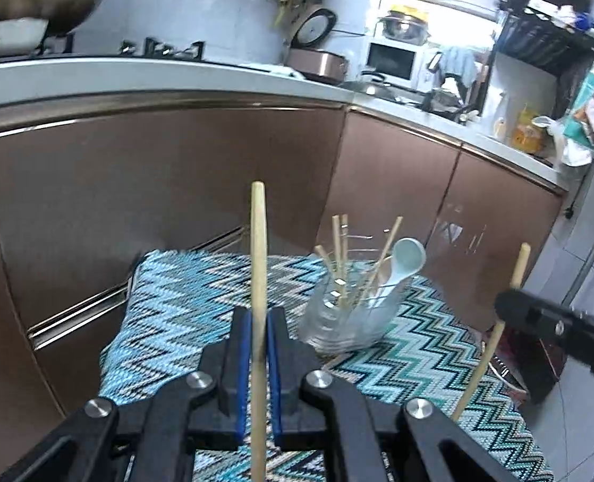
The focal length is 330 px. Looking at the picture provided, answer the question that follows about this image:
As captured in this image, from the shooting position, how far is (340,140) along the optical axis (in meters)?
1.211

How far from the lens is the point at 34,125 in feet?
0.882

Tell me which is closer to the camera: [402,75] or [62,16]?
[62,16]

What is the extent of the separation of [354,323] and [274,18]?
5.118ft

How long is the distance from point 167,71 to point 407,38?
1.491 metres

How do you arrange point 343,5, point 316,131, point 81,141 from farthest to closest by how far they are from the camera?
point 343,5
point 316,131
point 81,141

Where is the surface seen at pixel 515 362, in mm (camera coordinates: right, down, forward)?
(649, 355, 752)

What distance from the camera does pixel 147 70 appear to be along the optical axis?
1.243 ft

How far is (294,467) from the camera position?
0.943 feet

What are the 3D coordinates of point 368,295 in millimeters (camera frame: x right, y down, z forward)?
(98, 74, 434)

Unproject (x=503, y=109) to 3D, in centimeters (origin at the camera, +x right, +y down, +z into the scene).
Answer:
(103.2, -62.3, 126.9)

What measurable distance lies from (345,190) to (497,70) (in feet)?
3.472

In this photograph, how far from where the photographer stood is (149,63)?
0.376 m

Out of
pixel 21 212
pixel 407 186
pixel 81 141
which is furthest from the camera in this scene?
pixel 407 186

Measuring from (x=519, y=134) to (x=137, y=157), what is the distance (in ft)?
5.266

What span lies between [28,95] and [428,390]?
2.122 feet

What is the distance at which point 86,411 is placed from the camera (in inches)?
2.39

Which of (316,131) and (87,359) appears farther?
(316,131)

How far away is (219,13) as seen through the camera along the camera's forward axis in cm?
107.1

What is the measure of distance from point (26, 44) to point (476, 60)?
1.786 meters

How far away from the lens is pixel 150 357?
36.6 cm

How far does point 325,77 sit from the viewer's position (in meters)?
1.427
